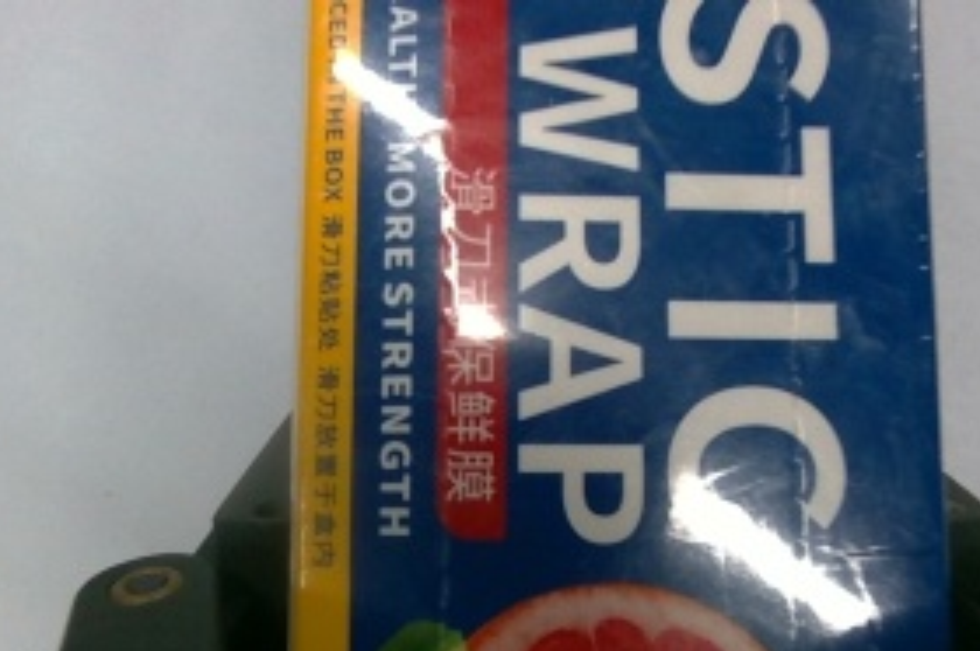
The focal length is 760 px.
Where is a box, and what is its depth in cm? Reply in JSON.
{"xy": [628, 435], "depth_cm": 5.9}
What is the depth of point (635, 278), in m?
0.060
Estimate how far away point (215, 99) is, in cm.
12.2
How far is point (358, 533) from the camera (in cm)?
6.0
